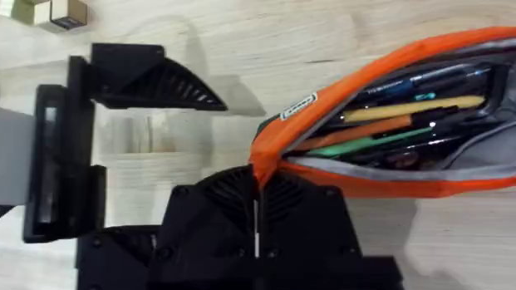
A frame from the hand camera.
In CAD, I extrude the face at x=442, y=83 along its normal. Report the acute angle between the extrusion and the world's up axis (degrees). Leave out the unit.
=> 18
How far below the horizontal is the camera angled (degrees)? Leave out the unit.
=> 71
